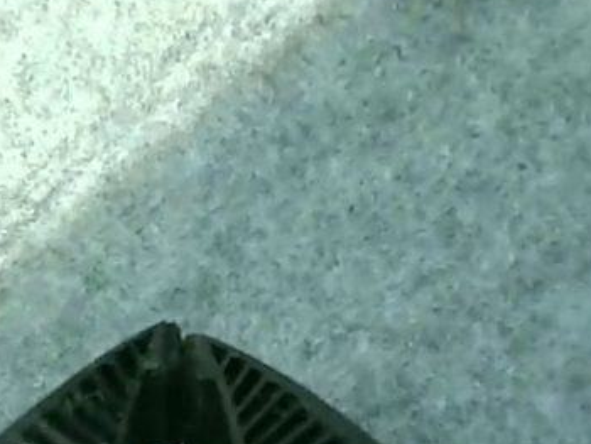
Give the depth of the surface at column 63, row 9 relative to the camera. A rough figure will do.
~7 in

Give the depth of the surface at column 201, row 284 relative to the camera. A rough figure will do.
~6 in

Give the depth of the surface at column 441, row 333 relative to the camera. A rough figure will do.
~6 in

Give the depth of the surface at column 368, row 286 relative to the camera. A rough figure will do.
~6 in

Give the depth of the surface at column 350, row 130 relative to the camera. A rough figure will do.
~6 in

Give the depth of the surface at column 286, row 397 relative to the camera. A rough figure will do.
~4 in

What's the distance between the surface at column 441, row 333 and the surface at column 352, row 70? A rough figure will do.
~2 in

